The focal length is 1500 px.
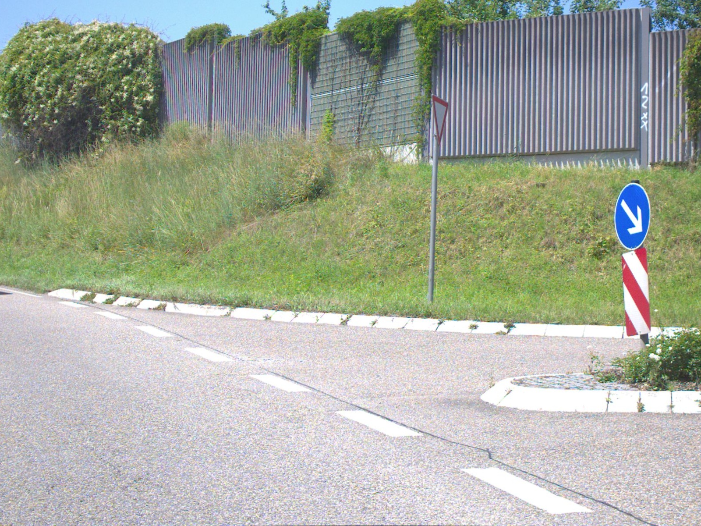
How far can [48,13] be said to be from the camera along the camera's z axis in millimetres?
48477

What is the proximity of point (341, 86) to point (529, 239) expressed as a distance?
10827mm

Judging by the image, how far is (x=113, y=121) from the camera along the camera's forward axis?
145 feet

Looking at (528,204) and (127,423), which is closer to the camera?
(127,423)

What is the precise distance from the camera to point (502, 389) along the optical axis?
12.9m

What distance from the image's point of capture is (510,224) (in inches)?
1089

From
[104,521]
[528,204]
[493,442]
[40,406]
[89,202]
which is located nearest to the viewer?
[104,521]

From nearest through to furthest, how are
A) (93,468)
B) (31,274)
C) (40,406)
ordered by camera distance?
(93,468)
(40,406)
(31,274)

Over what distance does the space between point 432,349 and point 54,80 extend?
29739 millimetres

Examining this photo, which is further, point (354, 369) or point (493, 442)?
point (354, 369)

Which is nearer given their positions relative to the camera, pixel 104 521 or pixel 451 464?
pixel 104 521

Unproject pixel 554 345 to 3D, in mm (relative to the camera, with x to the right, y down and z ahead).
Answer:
(2409, 966, 17701)

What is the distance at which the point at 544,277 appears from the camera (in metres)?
25.2

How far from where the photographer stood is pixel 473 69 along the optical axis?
32538 millimetres

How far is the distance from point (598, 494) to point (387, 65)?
88.2 feet

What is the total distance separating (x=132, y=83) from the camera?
4366cm

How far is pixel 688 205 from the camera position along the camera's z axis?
27.1 meters

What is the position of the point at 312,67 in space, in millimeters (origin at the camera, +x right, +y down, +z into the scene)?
(-963, -4852, 37548)

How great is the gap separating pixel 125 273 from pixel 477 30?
1000 cm

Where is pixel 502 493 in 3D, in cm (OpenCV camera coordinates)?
(88, 132, 864)

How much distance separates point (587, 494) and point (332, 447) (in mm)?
2145

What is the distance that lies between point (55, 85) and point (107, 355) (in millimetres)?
29324

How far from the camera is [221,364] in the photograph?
15.7 metres
